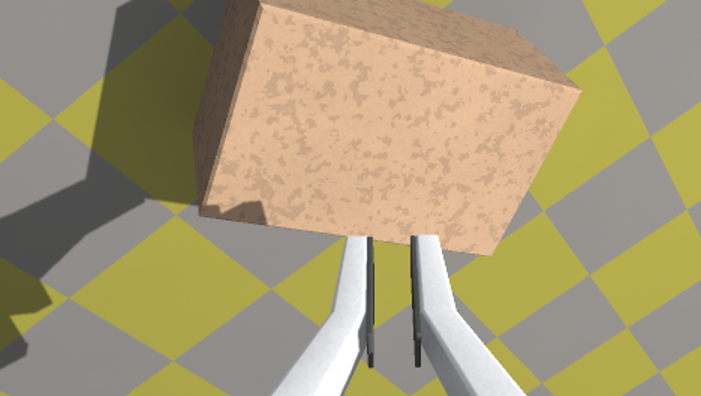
Distance (the box at (369, 111), point (116, 114)) = 74 mm
Distance (point (321, 60), point (198, 93)) = 55 mm
Distance (point (23, 287), point (587, 393)) = 243 mm
Distance (point (256, 86), point (131, 311)) = 114 mm
the box at (369, 111) z distance from camera = 157 mm
point (198, 93) observed depth = 190 mm
point (587, 393) camera distance = 318 mm
less depth (point (116, 114) vs point (131, 311)) = point (116, 114)
